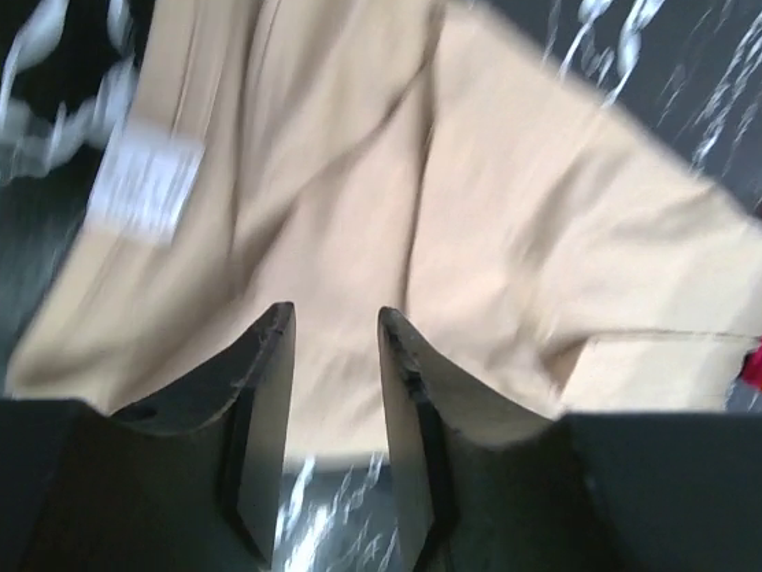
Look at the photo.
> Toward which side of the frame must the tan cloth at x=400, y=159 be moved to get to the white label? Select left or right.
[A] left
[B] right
[A]
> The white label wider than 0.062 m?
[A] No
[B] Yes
[A]
